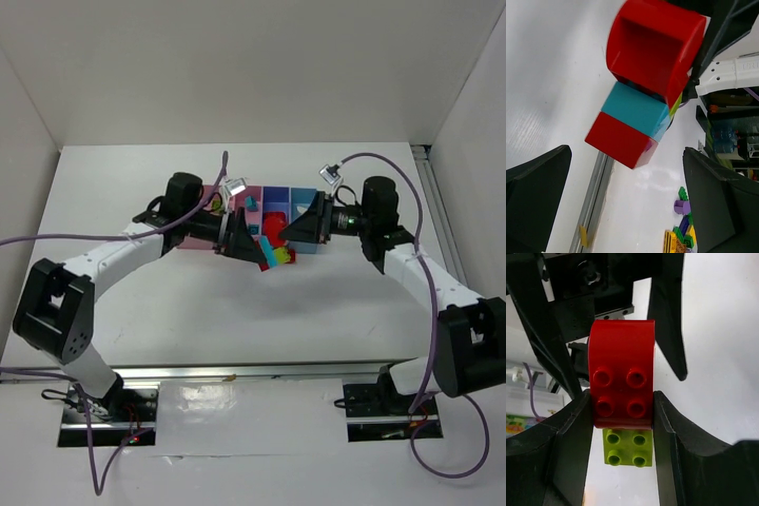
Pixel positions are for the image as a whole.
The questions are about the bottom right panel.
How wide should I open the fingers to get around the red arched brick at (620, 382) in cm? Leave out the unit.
3.1
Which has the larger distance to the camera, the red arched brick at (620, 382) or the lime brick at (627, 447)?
lime brick
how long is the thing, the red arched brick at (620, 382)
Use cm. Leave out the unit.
5.5
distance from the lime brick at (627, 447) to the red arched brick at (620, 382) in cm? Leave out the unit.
5.3
